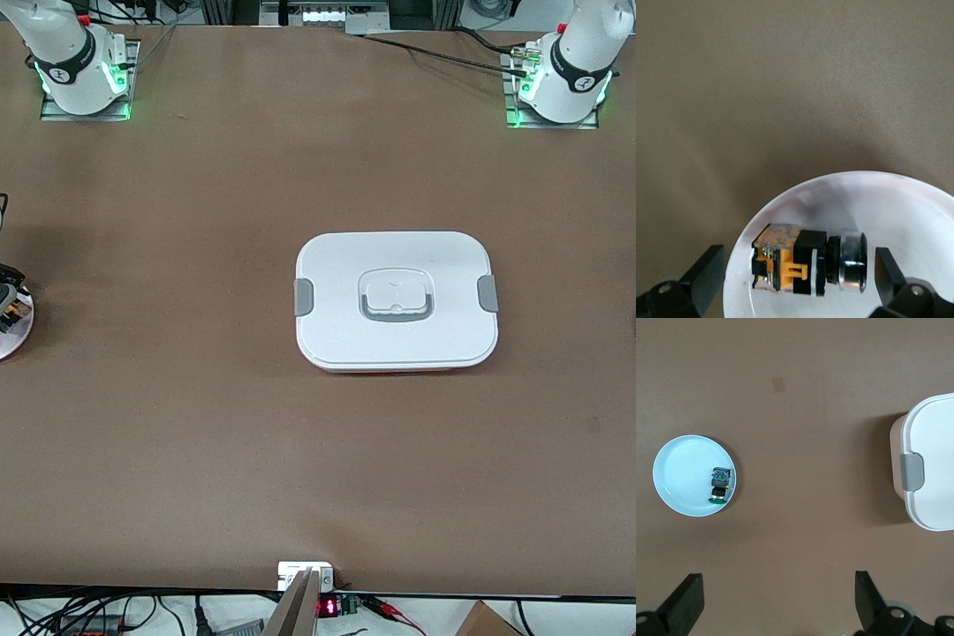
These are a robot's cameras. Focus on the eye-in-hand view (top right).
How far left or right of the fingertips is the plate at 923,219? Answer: 76mm right.
